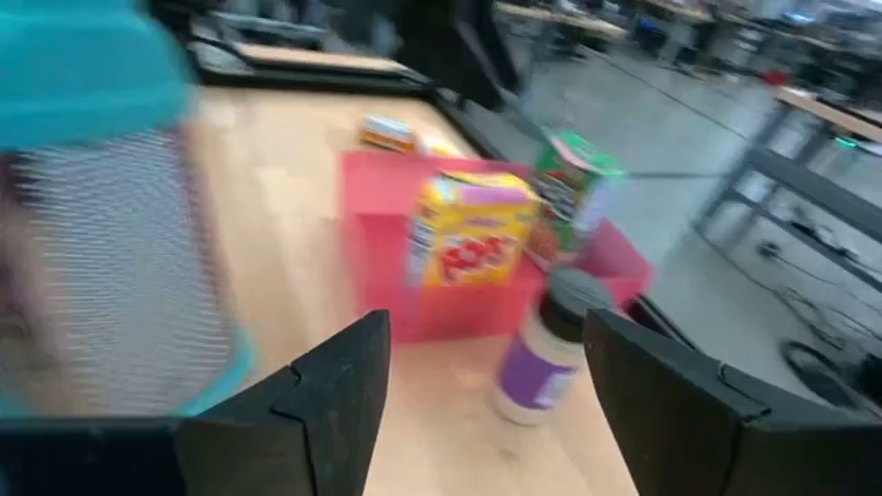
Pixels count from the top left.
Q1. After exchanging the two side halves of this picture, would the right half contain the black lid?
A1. no

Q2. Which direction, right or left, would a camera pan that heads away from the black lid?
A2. left

